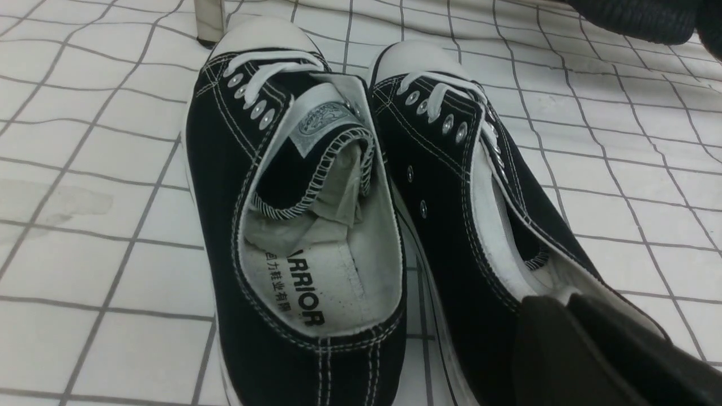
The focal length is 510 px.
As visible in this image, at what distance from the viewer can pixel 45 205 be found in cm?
25.7

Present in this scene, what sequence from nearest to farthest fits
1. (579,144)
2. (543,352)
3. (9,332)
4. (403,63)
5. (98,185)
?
(543,352)
(9,332)
(98,185)
(403,63)
(579,144)

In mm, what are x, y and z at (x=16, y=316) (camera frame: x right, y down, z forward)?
(-144, 48, 214)

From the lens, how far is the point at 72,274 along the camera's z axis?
232 millimetres

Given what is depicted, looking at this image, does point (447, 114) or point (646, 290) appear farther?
point (646, 290)

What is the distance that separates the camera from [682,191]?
1.134ft

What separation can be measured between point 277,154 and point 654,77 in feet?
1.310

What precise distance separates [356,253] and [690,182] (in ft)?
0.871

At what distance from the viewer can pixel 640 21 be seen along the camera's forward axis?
1.075 ft

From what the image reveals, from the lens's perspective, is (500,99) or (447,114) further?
(500,99)

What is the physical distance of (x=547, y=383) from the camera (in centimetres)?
9.8

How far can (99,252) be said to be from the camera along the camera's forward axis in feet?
0.796

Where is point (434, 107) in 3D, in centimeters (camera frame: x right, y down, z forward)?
(3.5, -4.5, 24.4)

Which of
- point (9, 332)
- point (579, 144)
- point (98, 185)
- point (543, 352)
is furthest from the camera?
point (579, 144)

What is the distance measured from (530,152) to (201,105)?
217 mm

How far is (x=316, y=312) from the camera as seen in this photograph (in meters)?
0.211

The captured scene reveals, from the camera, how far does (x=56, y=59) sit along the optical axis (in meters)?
0.348

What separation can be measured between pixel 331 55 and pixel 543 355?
1.124 feet

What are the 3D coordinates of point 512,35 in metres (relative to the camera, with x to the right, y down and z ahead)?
(0.140, -0.155, 0.476)

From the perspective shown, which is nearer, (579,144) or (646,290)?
(646,290)

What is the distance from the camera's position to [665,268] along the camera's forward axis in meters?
0.290

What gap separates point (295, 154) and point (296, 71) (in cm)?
6.4

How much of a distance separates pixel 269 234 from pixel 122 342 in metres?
0.075
